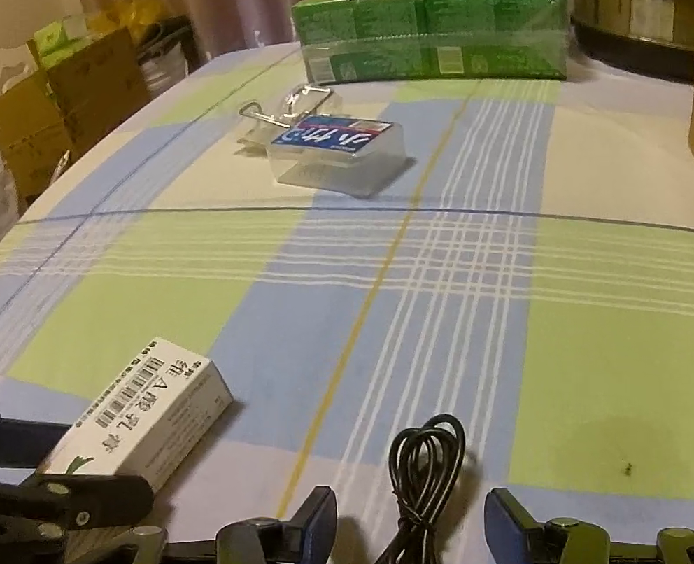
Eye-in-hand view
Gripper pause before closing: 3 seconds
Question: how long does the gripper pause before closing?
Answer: It pauses for 3 seconds.

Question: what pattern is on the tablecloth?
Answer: It has a plaid pattern of blue, green and cream blocks crossed by thin lines.

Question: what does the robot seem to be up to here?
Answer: It looks like the gripper is lining up to pick up the bundled black cable.

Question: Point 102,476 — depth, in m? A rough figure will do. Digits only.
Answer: 0.15

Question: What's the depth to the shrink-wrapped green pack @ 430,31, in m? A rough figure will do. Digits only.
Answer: 0.45

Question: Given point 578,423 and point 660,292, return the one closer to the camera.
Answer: point 578,423

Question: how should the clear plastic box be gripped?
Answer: Gently, by the sides, without crushing it

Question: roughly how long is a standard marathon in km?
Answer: About 42 km

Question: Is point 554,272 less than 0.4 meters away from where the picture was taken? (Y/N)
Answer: Y

